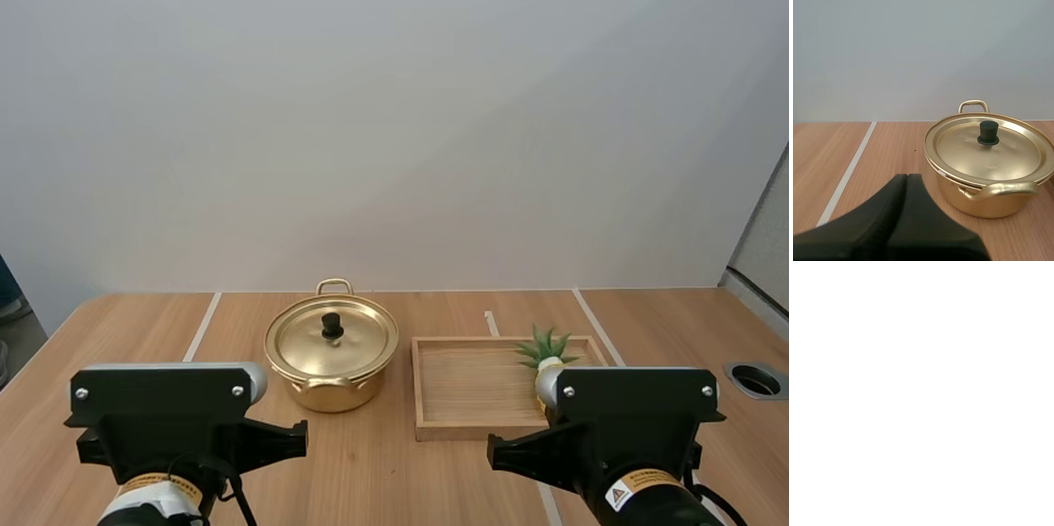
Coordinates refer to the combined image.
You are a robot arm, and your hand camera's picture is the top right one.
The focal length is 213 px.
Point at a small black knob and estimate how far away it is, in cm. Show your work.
Position in the image: (988, 132)
Endpoints: (988, 120), (988, 145)
Apparent span = 145 - 120 = 25 px
Physical span ≈ 3.3 cm
Depth = focal length * physical span / apparent span = 213 * 3.3 / 25 = 28.1 cm
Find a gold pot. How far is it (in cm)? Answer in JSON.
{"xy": [992, 198], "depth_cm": 22.4}
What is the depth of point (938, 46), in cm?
40.6
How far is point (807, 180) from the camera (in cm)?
32.8
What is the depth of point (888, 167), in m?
0.35
